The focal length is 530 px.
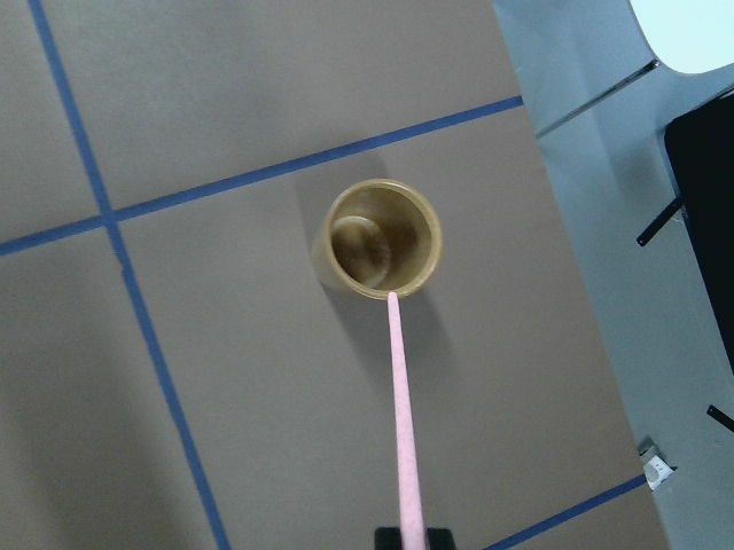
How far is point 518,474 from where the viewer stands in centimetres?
50.0

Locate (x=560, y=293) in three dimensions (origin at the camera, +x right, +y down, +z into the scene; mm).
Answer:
(186, 20, 513)

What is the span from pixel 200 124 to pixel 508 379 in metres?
0.362

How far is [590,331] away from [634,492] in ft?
0.544

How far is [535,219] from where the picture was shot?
0.511 metres

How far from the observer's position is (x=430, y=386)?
0.487 metres

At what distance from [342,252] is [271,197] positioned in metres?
0.079

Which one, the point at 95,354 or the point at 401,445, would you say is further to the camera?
the point at 95,354

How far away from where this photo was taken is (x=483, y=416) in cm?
49.5

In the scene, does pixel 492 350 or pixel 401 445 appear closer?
pixel 401 445

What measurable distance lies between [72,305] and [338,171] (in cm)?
24.9

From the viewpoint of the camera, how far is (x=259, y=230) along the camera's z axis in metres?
0.462

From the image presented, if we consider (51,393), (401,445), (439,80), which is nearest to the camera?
(401,445)

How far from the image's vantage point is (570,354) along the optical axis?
1.684ft

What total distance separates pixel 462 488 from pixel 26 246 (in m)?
0.428

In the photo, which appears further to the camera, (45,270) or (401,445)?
(45,270)

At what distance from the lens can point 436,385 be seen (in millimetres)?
488

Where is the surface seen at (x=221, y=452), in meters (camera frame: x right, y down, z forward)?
(-0.124, 0.152, 0.451)

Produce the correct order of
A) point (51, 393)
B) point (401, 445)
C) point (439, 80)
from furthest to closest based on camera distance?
point (439, 80), point (51, 393), point (401, 445)

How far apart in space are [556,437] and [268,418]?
0.895 feet

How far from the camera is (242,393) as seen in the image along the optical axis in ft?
1.494

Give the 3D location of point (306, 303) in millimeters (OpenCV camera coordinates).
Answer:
(-54, 26, 468)

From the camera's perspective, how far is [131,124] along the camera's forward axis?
44.4 cm
